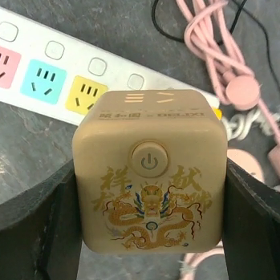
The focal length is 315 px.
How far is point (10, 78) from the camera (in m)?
0.28
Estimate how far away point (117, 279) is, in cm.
36.3
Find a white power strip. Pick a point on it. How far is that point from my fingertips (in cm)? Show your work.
Where the fingertips would meet: at (152, 161), depth ≈ 14.9 cm
White power strip: at (22, 69), depth ≈ 28.0 cm
Ahead = object depth − fingertip depth = 28.0 − 14.9 = 13.1 cm
Right of the fingertips ≈ -11.8 cm
Down from the fingertips ≈ -6.4 cm
Total distance = √(ahead² + right² + down²) = √(13.1² + (-11.8)² + (-6.4)²) = 18.8 cm
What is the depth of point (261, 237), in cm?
8.1
